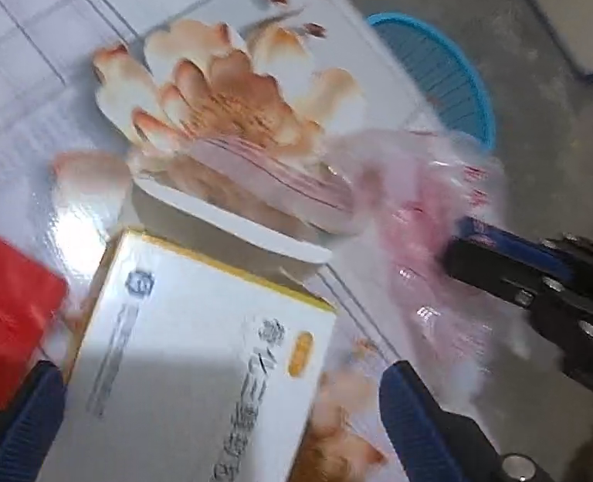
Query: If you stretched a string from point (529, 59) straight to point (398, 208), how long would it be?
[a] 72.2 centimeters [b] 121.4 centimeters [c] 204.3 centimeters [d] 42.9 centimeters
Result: b
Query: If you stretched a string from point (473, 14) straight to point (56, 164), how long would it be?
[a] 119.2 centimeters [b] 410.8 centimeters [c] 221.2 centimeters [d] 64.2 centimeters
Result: a
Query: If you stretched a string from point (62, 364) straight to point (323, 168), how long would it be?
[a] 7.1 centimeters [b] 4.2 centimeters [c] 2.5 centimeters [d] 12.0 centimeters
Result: d
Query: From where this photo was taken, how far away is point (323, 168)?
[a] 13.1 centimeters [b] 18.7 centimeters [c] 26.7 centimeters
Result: b
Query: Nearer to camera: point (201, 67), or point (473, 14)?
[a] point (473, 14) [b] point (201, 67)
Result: b
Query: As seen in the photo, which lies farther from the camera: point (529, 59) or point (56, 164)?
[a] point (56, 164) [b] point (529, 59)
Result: b
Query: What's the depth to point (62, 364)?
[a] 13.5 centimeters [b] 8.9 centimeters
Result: a
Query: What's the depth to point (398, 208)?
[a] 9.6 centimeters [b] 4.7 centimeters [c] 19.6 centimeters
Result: c
